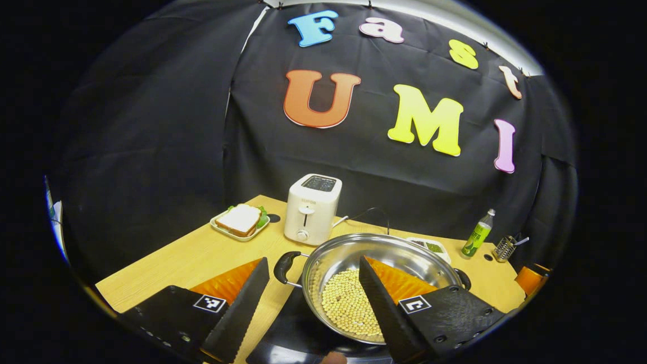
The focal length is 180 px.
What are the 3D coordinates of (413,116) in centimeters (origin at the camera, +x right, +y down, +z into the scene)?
(36.3, -30.0, 61.6)

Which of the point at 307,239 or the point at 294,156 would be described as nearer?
the point at 307,239

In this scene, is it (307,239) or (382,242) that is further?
(307,239)

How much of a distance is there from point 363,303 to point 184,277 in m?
0.322

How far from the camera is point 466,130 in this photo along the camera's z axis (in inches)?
22.27

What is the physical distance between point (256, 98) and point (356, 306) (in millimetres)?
839

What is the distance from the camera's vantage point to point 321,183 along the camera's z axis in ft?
1.690

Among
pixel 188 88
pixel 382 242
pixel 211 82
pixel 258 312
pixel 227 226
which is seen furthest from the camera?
pixel 211 82

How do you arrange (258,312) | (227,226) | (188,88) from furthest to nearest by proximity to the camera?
1. (188,88)
2. (227,226)
3. (258,312)

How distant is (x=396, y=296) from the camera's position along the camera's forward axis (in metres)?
0.077

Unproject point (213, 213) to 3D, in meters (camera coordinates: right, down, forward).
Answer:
(-0.500, 0.160, 0.698)

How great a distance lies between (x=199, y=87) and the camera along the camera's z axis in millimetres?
494

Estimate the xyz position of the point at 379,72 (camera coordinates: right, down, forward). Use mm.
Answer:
(235, -516, 590)

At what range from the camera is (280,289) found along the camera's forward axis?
0.261 m

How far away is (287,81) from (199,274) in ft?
2.567

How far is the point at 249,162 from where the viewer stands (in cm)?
74.1

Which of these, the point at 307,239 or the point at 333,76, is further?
the point at 333,76

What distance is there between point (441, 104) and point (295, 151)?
26.50 inches

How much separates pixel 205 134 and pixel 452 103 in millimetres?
1053

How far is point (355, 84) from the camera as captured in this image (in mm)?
611

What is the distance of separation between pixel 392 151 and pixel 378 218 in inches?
12.53

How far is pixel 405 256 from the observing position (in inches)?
12.26

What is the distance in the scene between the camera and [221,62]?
520 millimetres
